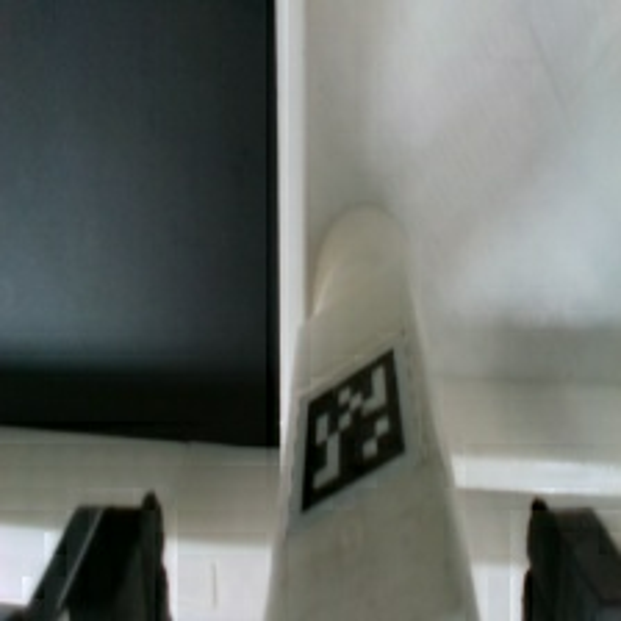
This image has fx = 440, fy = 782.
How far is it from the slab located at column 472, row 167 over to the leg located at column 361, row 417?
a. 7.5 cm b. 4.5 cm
a
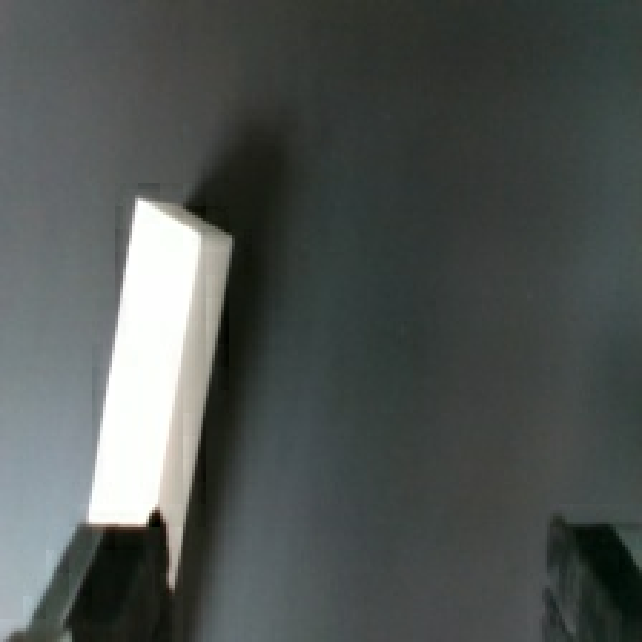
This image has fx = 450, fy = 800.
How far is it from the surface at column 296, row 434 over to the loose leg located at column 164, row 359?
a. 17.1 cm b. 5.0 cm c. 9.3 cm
b
